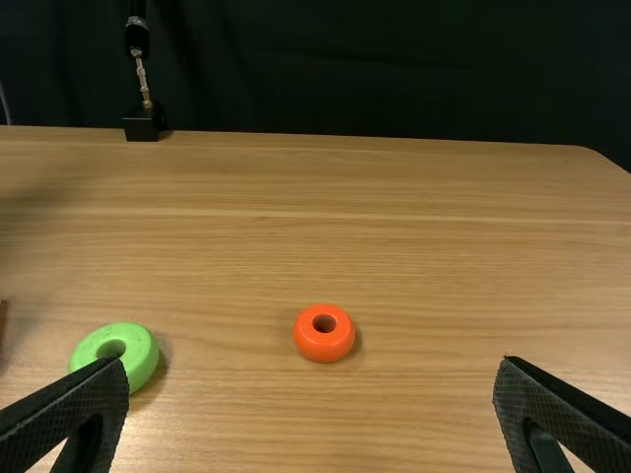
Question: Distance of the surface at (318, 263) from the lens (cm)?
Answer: Roughly 35 cm.

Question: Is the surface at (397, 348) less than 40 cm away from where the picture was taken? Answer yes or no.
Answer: Yes

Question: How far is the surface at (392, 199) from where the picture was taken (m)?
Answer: About 0.45 m.

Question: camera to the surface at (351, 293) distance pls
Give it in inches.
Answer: 13 in.

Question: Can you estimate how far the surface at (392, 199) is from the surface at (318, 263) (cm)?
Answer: ~15 cm

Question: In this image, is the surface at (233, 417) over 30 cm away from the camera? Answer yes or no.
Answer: No

